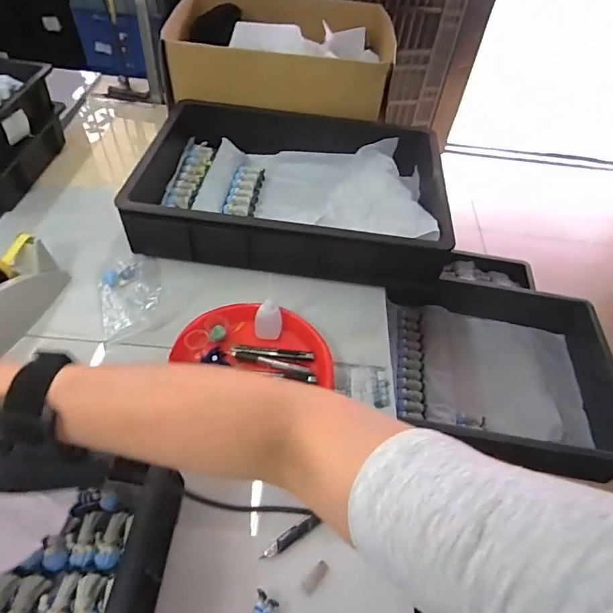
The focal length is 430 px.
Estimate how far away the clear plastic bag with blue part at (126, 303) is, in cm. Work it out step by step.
Edges: (132, 255), (132, 334)
True size ≈ 13.9 cm
Size in pixels = 334 − 255 = 79 px
Depth = focal length × true size ÷ size in pixels = 430 × 13.9 ÷ 79 = 75.7 cm
